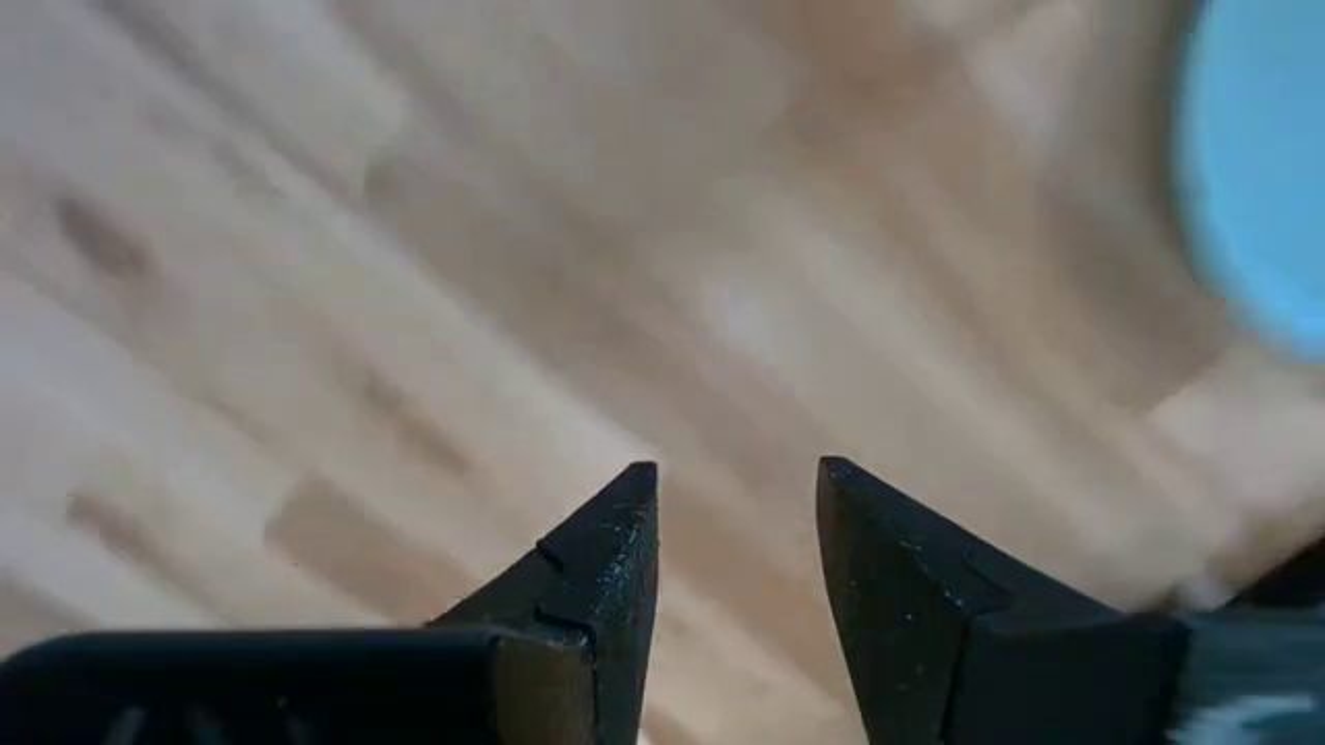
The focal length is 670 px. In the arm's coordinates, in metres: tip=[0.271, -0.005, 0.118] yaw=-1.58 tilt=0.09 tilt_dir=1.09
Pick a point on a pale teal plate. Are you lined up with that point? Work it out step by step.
Pale teal plate: at (1265, 168)
Going straight down, the gripper lands at: (739, 311)
Offset right in the picture ≈ 0.161 m
Offset up in the picture ≈ 0.048 m
Picture right, in the arm's axes = (cos(yaw), sin(yaw)) = (cos(-1.58), sin(-1.58)) = (-0.009, -1.000)
Picture up, in the arm's axes = (-sin(yaw), cos(yaw)) = (1.000, -0.009)
Move = offset right · picture right + offset up · picture up = 0.161 · (-0.009, -1.000) + 0.048 · (1.000, -0.009) = (0.047, -0.161) m
Target = tip + move = (0.271, -0.005) + (0.047, -0.161) = (0.318, -0.166) m
Length of the move = √(0.047² + (-0.161)²) = 0.168 m
Lined up (within 0.02 m)? 0.168 ≥ 0.02, so no
